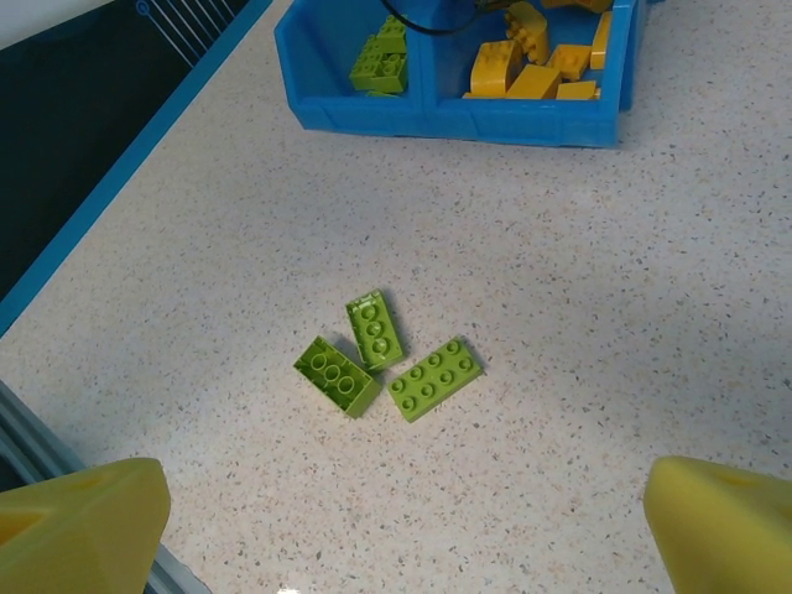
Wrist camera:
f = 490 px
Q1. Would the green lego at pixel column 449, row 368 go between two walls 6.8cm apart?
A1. Yes.

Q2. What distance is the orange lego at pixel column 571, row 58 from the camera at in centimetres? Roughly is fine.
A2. 43

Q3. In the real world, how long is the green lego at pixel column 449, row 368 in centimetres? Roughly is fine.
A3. 6

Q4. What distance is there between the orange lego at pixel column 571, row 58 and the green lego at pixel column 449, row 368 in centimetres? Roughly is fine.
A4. 30

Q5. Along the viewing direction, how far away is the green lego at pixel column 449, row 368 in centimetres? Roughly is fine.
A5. 34

